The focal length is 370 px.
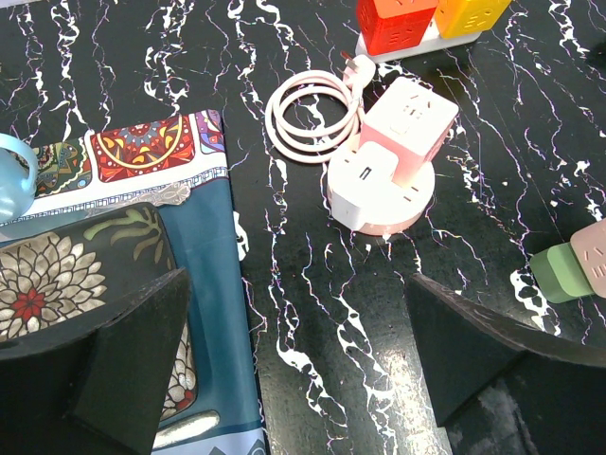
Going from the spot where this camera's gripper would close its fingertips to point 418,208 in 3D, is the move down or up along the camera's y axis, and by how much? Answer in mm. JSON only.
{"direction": "up", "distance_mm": 40}

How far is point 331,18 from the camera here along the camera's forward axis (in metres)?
0.458

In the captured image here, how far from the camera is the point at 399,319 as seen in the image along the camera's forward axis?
1.076 ft

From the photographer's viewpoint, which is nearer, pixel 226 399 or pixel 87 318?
pixel 87 318

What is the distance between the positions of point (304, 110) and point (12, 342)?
1.237 feet

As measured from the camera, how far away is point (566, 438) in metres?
0.065

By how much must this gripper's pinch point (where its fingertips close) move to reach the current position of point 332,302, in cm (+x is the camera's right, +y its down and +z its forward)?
(2.8, 4.6, 18.7)

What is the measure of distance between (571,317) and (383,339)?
0.549 feet

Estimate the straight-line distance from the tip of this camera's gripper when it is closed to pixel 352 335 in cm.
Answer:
19.6

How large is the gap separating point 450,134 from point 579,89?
15.7 cm

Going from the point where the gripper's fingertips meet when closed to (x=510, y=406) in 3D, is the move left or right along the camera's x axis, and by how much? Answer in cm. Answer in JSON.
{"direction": "right", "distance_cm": 4.6}

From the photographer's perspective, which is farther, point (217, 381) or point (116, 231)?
point (116, 231)

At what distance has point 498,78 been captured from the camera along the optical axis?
0.414 m

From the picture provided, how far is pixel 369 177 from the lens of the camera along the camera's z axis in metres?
0.284

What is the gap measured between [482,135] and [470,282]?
0.162 metres

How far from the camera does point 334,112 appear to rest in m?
0.408

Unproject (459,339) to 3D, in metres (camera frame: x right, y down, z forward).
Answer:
(0.043, 0.030, 0.101)

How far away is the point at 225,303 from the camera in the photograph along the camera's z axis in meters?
0.329

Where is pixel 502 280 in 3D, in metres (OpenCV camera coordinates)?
(0.181, 0.045, 0.335)

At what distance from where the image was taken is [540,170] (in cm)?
37.1

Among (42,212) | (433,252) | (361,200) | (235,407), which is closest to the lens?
(361,200)

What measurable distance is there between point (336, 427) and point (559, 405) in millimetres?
272

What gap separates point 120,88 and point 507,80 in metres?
0.448

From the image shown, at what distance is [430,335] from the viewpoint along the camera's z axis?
123mm

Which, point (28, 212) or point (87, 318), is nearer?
point (87, 318)

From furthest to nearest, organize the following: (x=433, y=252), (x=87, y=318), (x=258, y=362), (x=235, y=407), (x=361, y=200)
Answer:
1. (x=433, y=252)
2. (x=258, y=362)
3. (x=235, y=407)
4. (x=361, y=200)
5. (x=87, y=318)

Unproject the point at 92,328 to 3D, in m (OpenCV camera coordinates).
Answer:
(-0.049, 0.022, 0.084)
